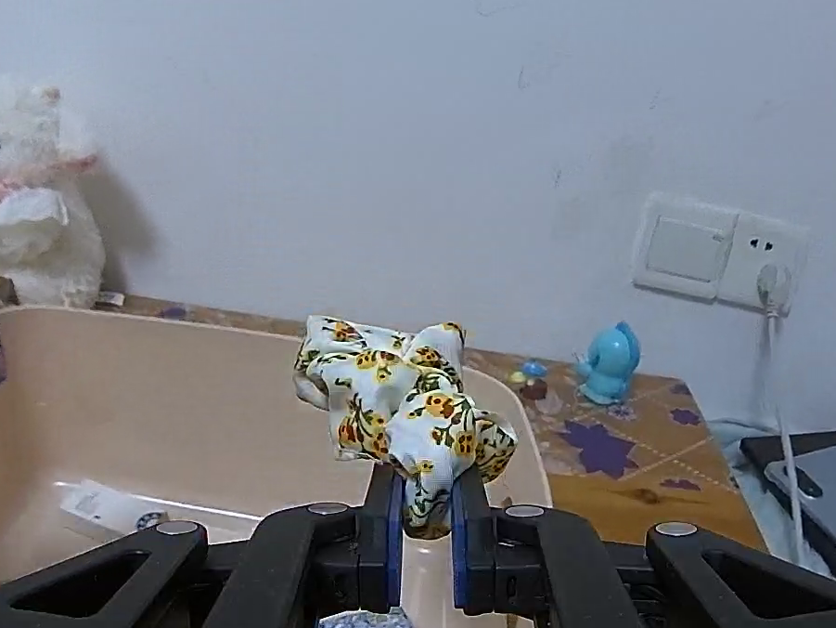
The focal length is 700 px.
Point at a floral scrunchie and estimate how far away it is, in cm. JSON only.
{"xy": [409, 403], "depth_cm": 13.7}
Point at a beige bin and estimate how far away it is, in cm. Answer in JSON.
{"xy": [210, 375], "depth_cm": 36.2}
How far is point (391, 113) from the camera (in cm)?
59.6
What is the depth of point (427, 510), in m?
0.124
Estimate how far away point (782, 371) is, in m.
0.667
